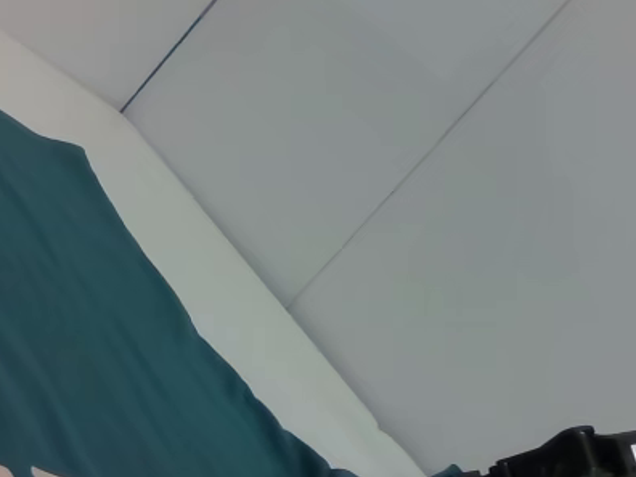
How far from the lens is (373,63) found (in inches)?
44.09

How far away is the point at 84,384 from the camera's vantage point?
19.75 inches

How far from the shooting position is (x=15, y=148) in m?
0.746

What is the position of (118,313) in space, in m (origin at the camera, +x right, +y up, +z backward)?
(-0.130, -0.049, -0.630)

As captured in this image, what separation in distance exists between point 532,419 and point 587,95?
32.7 centimetres

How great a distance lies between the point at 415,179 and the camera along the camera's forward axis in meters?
1.058

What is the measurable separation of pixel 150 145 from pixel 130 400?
2.449 ft

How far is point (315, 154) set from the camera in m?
1.125

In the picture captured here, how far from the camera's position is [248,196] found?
3.785ft

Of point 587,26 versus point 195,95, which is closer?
point 587,26

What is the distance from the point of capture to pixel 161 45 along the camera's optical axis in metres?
1.246

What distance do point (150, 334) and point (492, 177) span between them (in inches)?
19.38

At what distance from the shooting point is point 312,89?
1.150 meters

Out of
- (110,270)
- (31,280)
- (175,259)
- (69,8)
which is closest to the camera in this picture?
(31,280)

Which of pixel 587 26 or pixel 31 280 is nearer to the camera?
pixel 31 280

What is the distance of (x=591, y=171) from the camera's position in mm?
972

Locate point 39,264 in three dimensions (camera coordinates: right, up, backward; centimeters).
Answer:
(-17.0, -1.6, -59.4)

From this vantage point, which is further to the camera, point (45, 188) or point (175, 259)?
point (175, 259)

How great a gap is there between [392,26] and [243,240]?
0.296m

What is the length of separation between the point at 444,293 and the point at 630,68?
0.283 meters

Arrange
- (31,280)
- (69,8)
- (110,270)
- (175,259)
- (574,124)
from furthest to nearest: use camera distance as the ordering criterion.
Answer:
(69,8) → (574,124) → (175,259) → (110,270) → (31,280)

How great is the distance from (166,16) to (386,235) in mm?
413

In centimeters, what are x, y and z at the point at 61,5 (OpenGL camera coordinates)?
(-29.3, 26.6, -112.8)
